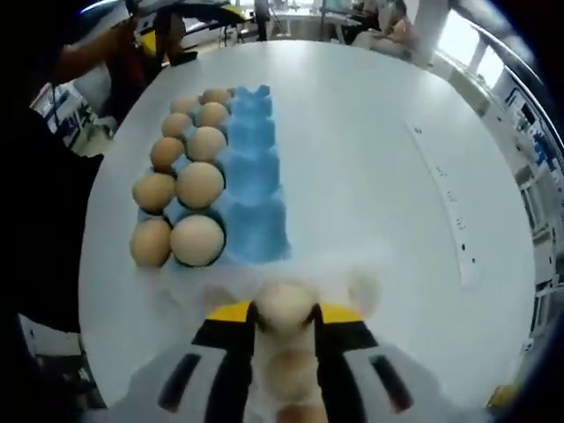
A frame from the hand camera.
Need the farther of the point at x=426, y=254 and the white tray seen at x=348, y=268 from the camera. point at x=426, y=254
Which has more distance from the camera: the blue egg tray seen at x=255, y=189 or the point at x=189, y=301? blue egg tray seen at x=255, y=189
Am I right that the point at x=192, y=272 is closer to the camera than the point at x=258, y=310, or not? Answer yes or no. No
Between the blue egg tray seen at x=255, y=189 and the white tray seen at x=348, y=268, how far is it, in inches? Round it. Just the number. 4
